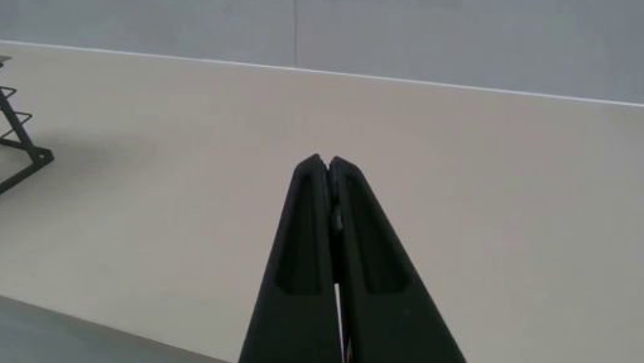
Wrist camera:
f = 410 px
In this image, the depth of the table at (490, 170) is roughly 47.7 centimetres.
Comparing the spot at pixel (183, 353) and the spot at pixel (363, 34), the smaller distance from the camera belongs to the spot at pixel (183, 353).
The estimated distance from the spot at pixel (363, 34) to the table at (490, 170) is 34.6 centimetres.
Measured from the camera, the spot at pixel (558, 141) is 52.4 centimetres away.
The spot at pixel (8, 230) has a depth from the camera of 40.2 centimetres.
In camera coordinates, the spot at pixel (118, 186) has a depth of 45.4 centimetres.
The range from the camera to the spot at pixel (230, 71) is 67.4 centimetres.
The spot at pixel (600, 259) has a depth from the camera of 38.4 centimetres.
